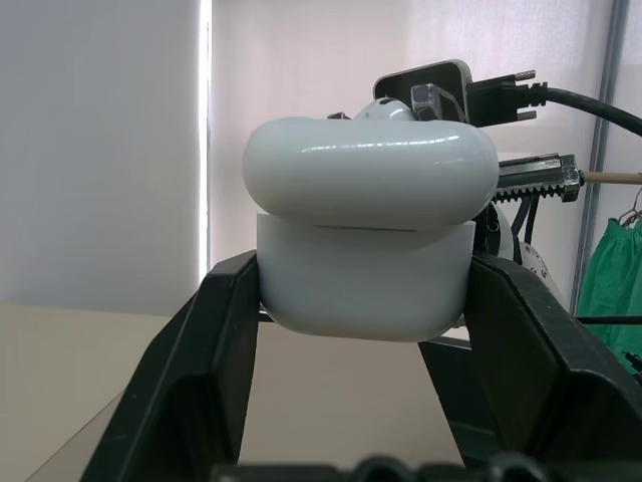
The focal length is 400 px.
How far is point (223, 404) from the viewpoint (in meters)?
0.07

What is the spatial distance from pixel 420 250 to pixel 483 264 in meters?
0.01

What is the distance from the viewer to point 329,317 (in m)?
0.09

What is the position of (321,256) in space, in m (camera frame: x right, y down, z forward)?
(0.000, 0.003, 0.090)

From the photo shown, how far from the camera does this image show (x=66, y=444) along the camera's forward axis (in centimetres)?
38.6

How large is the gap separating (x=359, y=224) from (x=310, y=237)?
1.2 centimetres

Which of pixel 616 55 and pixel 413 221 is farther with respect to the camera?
pixel 616 55

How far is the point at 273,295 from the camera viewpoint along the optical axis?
0.309ft

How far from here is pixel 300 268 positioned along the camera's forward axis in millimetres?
91

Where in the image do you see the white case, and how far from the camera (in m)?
(367, 241), 0.088 m

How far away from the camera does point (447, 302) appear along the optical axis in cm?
8.8

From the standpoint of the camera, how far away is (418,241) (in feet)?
0.28

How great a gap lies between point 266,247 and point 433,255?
3.8cm

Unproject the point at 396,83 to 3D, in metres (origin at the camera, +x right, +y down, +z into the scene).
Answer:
(0.033, -0.072, 0.179)

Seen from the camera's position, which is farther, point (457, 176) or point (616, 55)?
point (616, 55)

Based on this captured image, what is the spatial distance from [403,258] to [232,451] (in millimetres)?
51

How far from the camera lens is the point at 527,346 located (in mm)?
66

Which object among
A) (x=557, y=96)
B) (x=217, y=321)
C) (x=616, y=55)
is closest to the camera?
(x=217, y=321)
